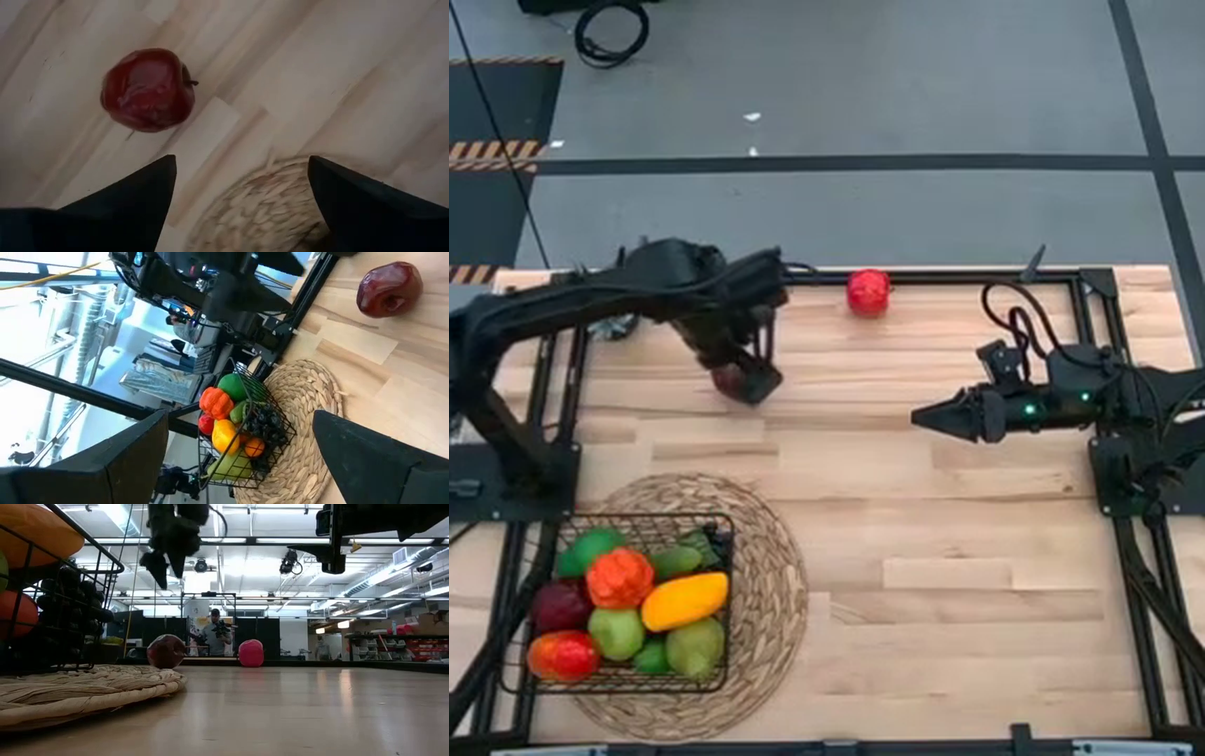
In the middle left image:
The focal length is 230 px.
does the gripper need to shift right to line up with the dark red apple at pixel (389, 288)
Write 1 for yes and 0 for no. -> 1
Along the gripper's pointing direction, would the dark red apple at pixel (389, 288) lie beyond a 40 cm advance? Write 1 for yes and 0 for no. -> 0
